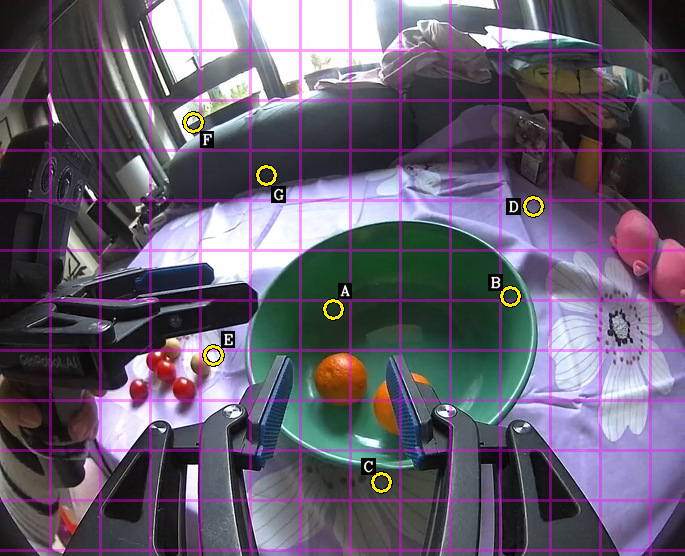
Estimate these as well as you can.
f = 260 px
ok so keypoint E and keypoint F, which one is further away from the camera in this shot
Looks like keypoint F.
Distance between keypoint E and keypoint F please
They're about 153.5 cm apart.
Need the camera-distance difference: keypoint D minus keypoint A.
Close to 6.5 cm.
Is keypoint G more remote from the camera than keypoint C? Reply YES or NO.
YES.
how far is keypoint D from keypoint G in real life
My estimate is 59.0 cm.
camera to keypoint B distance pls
It's 16.1 cm away.
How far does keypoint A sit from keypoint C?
It's about 16.7 cm.
